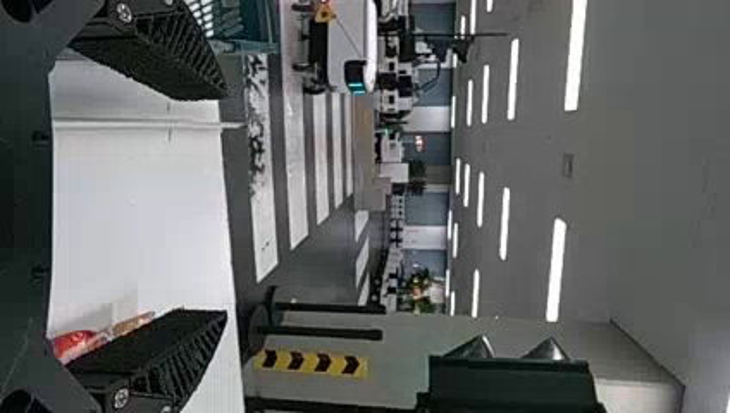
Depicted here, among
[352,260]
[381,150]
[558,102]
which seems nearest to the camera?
[558,102]

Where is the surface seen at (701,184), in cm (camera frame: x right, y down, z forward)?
(190.0, -11.2, 209.0)

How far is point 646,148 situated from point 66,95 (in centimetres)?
319.4

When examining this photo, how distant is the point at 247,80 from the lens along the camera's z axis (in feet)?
7.920

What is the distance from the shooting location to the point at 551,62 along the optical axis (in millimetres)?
4426

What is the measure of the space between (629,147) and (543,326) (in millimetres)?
1519

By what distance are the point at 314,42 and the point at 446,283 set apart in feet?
35.135

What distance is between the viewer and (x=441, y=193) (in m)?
12.713

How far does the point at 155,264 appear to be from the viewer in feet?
1.623

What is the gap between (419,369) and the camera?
2.469 m

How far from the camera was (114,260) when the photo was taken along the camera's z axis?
426 mm

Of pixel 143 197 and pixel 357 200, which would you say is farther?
pixel 357 200

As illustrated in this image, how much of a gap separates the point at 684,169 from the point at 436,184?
1054.0cm

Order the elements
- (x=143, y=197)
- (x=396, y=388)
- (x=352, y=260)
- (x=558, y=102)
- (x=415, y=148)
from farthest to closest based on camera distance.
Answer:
(x=415, y=148) > (x=352, y=260) > (x=558, y=102) > (x=396, y=388) > (x=143, y=197)

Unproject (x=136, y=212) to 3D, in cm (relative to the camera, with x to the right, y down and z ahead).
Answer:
(-28.2, 1.0, 45.9)

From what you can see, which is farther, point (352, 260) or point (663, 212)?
point (352, 260)

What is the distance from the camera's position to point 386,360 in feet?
8.436

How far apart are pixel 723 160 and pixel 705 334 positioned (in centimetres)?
95.6

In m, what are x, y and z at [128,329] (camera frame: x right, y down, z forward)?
(-0.281, 0.148, 0.438)

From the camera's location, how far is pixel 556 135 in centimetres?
419.8

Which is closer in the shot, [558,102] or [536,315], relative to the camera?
[558,102]

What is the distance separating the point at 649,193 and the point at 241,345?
9.611ft

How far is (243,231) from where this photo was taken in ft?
7.946
